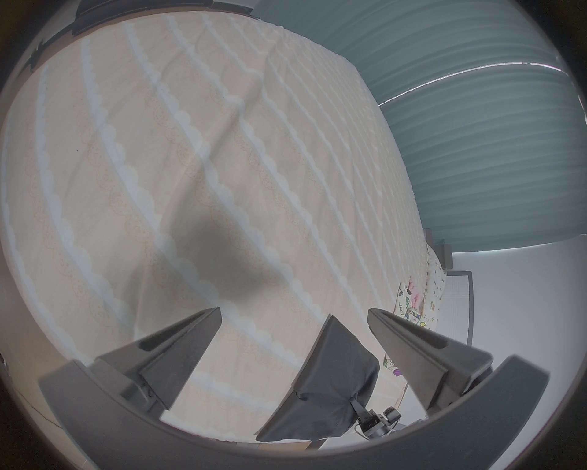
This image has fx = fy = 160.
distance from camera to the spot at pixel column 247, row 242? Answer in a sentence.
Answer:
Along the camera's viewing axis, the spot at pixel column 247, row 242 is 164 millimeters out.
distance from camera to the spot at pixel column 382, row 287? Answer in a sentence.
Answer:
Along the camera's viewing axis, the spot at pixel column 382, row 287 is 392 millimeters out.
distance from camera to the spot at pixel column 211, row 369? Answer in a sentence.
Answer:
Along the camera's viewing axis, the spot at pixel column 211, row 369 is 120 millimeters out.
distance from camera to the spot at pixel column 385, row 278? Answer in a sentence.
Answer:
Along the camera's viewing axis, the spot at pixel column 385, row 278 is 414 millimeters out.
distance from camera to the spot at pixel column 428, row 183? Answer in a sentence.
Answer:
Along the camera's viewing axis, the spot at pixel column 428, row 183 is 1121 millimeters out.
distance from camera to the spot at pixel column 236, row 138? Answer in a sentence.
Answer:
Along the camera's viewing axis, the spot at pixel column 236, row 138 is 161 millimeters out.
